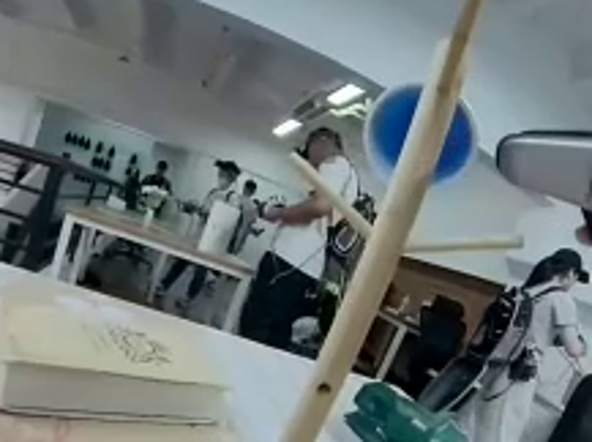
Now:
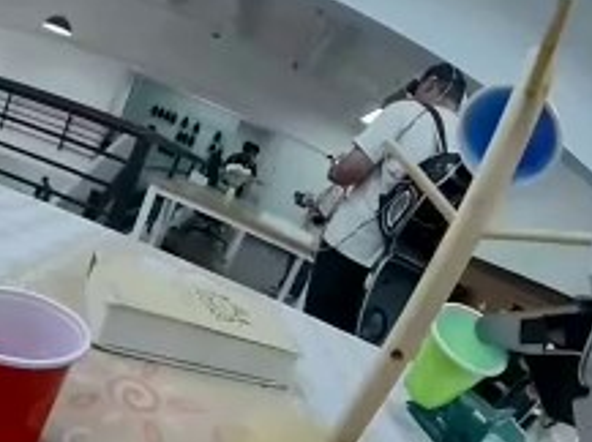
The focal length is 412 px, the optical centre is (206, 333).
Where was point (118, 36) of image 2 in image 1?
[27, 65]
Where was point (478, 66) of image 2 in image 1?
[384, 71]
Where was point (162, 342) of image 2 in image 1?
[73, 396]
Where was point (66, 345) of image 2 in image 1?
out of view
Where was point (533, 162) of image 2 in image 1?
[450, 162]
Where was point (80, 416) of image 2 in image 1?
out of view
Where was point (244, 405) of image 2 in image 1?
out of view
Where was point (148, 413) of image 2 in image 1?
out of view
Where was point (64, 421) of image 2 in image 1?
out of view
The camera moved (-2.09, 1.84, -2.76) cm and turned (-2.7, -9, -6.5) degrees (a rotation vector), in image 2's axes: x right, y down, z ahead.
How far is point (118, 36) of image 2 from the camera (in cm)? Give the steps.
Match in image 1: (27, 65)
Lens distortion: too large to triangulate
Estimated depth ~ 394.7 cm
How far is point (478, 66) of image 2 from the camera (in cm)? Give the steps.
Match in image 1: (384, 71)
Lens distortion: too large to triangulate
Estimated depth ~ 211.9 cm
